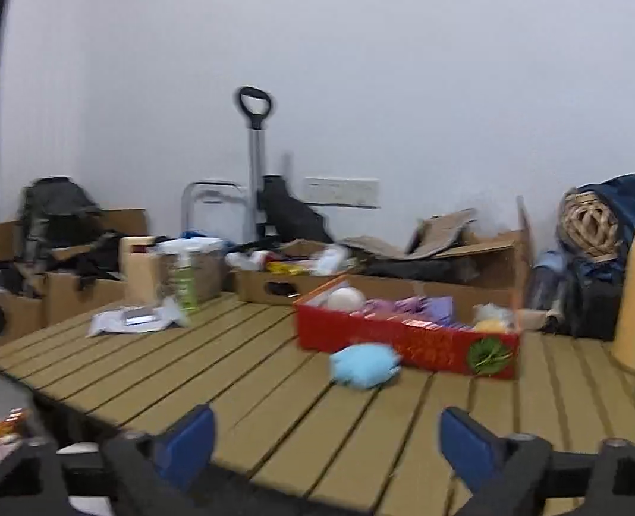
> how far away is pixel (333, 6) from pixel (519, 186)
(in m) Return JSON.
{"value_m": 0.85}
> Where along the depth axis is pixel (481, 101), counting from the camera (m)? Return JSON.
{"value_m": 1.22}
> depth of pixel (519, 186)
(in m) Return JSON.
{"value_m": 1.21}
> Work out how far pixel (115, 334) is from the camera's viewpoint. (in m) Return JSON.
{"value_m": 0.72}
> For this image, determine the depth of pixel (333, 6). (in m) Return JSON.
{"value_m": 1.33}
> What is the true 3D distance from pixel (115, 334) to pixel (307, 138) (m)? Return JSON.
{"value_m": 0.96}
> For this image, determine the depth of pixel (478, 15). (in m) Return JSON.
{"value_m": 1.17}
